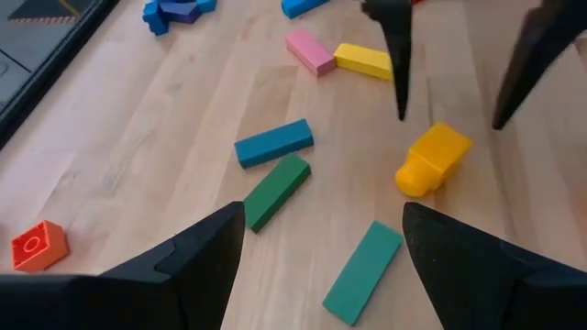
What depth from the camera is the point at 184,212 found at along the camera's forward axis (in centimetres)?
27.1

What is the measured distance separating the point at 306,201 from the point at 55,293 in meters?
0.225

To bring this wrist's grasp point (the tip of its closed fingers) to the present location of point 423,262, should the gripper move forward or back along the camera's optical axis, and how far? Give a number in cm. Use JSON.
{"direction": "back", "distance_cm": 1.8}

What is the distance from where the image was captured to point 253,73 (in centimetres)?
35.3

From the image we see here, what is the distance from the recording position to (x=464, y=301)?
73 mm

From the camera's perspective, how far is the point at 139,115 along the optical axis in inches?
13.74

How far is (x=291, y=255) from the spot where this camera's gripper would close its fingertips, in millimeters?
135

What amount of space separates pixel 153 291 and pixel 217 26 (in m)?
0.437

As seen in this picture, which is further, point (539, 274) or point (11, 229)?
point (11, 229)

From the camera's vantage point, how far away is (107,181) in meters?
0.305

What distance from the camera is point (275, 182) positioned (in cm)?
25.5

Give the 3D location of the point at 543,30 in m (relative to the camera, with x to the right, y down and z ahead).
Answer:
(0.129, -0.071, 0.153)

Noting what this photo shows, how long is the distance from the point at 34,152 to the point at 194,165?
8.41 inches

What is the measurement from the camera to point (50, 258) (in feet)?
0.841

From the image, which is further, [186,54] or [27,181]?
[186,54]

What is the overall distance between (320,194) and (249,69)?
19.1 centimetres

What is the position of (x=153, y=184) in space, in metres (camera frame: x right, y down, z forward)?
(-0.141, 0.017, 0.293)

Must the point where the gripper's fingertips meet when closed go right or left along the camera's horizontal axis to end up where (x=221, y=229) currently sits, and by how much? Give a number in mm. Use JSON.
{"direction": "left", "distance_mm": 31}

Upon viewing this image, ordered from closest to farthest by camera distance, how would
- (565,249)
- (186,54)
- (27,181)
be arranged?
(565,249)
(27,181)
(186,54)

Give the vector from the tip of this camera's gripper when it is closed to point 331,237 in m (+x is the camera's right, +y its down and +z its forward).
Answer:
(0.018, 0.037, 0.126)

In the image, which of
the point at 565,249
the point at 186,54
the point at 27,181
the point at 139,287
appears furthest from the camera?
the point at 186,54

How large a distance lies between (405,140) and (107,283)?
0.265 m

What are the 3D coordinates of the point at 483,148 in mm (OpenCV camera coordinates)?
(161, -17, 254)

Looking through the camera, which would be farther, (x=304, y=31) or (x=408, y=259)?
(x=304, y=31)

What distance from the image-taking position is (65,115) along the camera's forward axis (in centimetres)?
37.3

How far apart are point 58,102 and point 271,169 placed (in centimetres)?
32.4

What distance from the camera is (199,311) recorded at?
0.070 m
